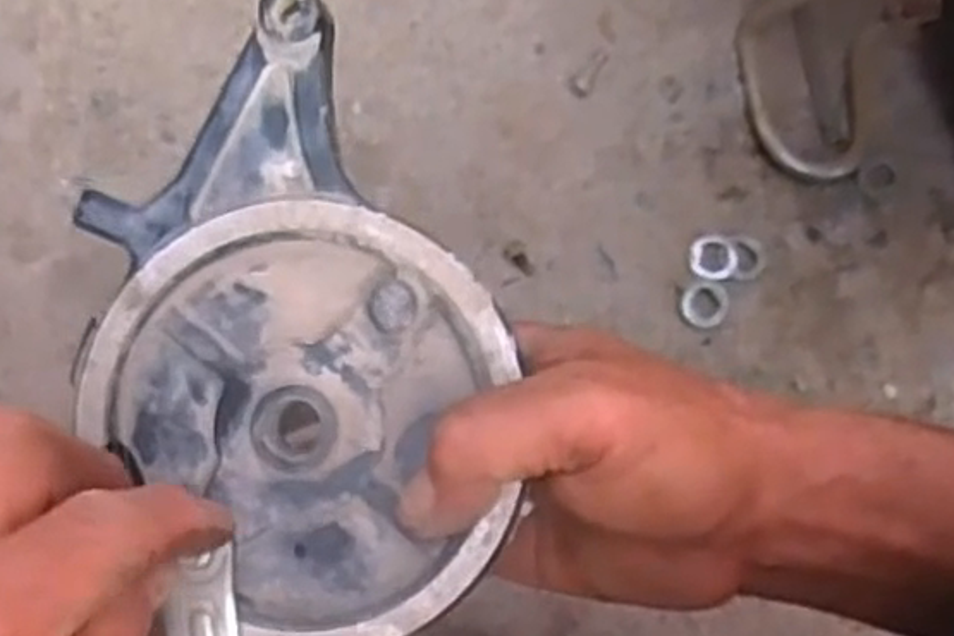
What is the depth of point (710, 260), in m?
0.605
